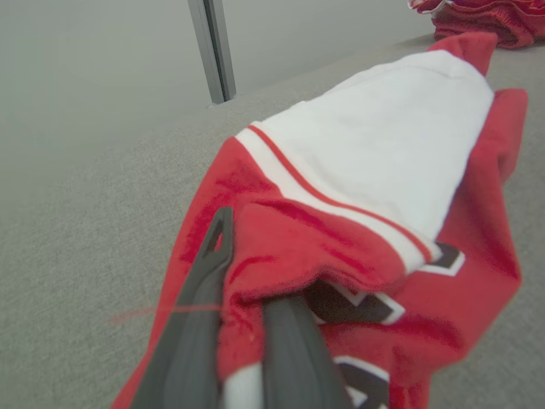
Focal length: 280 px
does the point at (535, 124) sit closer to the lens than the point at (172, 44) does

Yes.

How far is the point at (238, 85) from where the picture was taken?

About 0.615 m.

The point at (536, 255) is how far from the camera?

About 0.146 m.

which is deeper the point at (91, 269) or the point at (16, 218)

The point at (16, 218).

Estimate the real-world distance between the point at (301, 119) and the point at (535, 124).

About 0.202 m.

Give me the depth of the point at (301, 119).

About 0.147 m.

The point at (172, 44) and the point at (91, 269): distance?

About 0.495 m.

